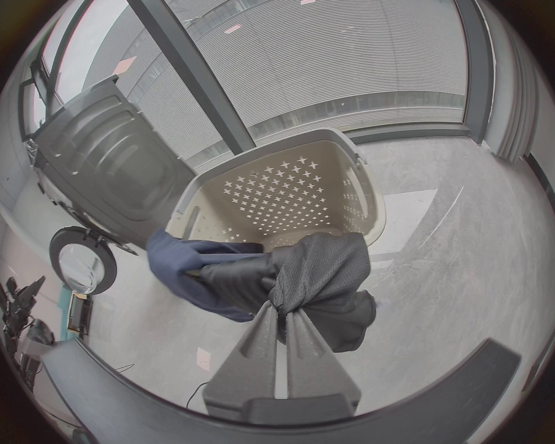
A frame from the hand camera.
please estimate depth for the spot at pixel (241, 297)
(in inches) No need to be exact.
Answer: 8 in or so.
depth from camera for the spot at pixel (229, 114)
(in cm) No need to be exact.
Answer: About 67 cm.
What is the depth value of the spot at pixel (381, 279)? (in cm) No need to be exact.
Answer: 37 cm from the camera.
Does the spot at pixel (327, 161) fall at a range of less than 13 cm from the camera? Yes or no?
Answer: no
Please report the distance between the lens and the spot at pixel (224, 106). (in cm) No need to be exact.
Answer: 63 cm, roughly.
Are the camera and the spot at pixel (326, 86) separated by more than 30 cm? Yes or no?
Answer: yes
